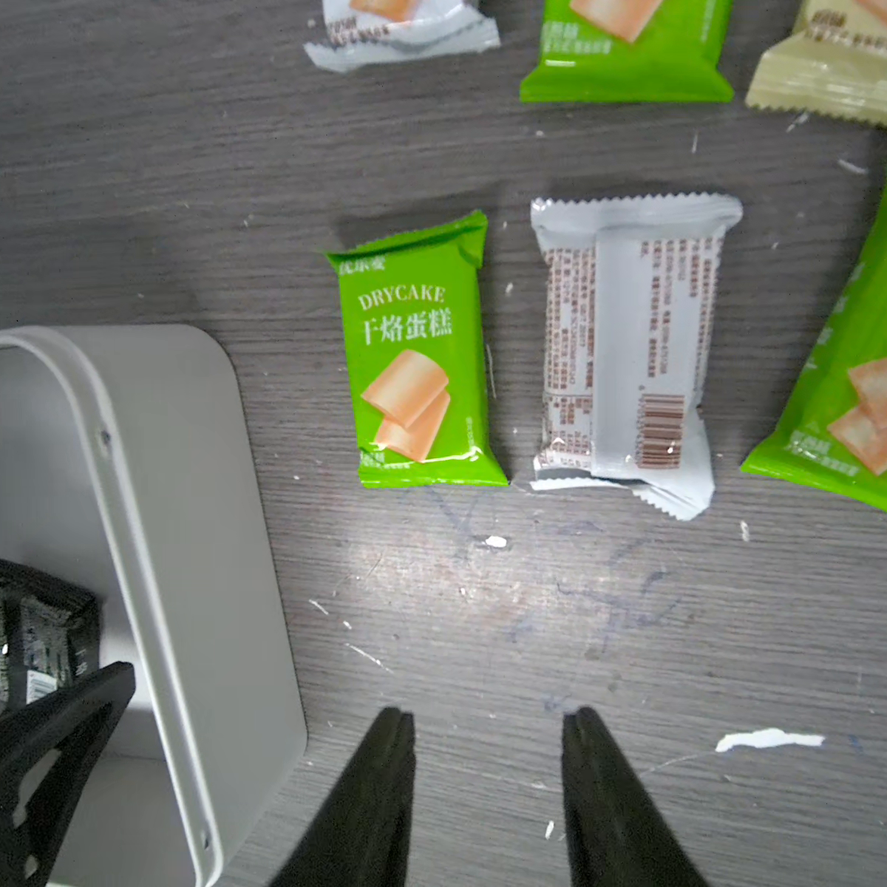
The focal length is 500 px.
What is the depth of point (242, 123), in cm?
16.6
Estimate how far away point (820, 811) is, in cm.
17.2
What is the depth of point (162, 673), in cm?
14.9
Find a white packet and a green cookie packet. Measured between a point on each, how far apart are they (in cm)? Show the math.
White packet: at (633, 253), depth ≈ 13.3 cm
Green cookie packet: at (623, 50), depth ≈ 12.4 cm
Gap across the image ≈ 4.4 cm
Depth gap = 13.3 - 12.4 = 0.9 cm
Straight-line distance = √(gap across the image² + depth gap²) = √(4.4² + 0.9²) = 4.5 cm
